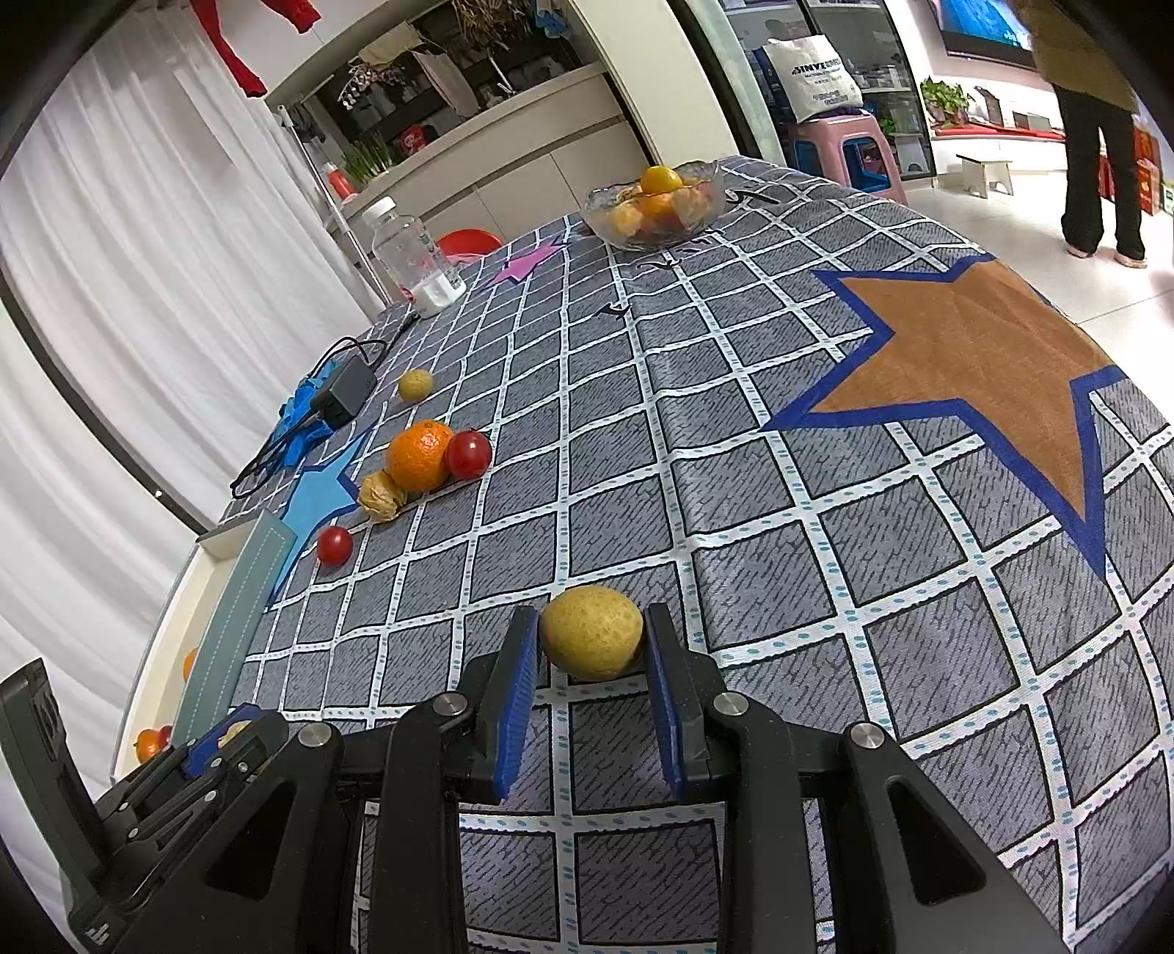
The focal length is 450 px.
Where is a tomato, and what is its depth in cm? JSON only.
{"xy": [470, 452], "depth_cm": 20.8}
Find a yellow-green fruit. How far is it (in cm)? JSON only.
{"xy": [588, 630], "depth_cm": 10.5}
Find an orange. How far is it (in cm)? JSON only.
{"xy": [417, 465], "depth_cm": 21.2}
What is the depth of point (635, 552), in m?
0.147
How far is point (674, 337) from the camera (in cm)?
21.9
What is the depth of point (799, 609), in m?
0.111
